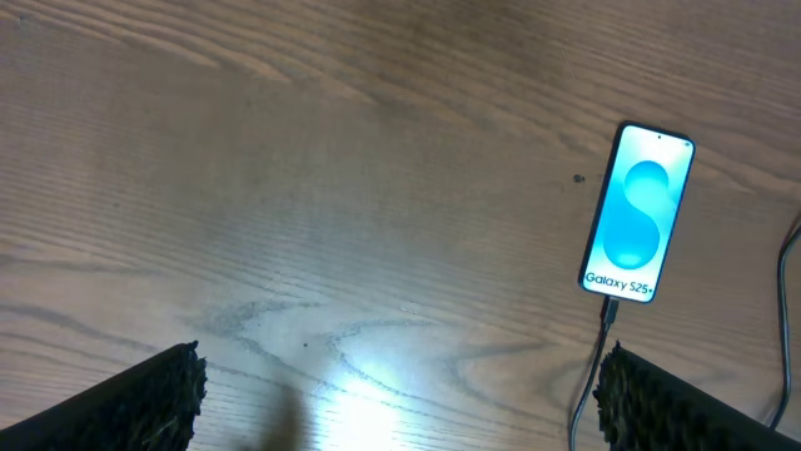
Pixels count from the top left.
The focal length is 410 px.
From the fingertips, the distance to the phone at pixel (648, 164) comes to 37.0 cm.
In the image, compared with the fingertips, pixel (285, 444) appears lower.
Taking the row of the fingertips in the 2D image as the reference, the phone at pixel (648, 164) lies above it.
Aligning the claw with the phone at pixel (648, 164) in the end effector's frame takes 22.6 cm right and 4.1 cm down.
